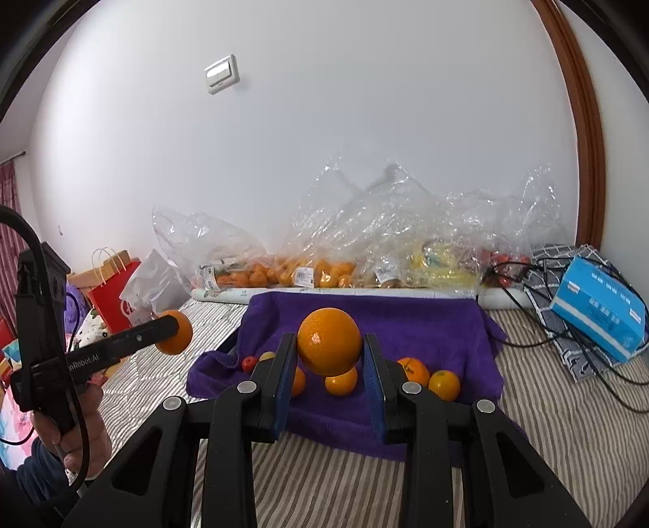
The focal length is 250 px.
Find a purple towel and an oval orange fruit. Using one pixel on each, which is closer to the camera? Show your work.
Purple towel: pixel (442, 332), depth ≈ 30.2 cm
Oval orange fruit: pixel (329, 343), depth ≈ 10.6 cm
Depths: 10.6 < 30.2
Closer: oval orange fruit
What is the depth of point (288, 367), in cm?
9.3
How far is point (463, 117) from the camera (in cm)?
35.2
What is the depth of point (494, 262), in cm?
33.7
